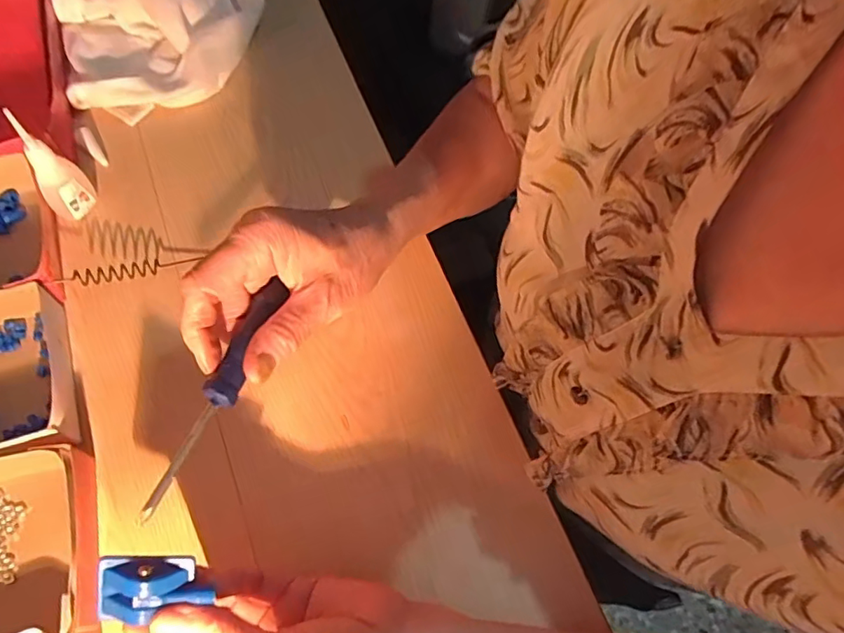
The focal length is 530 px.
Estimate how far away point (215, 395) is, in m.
0.274
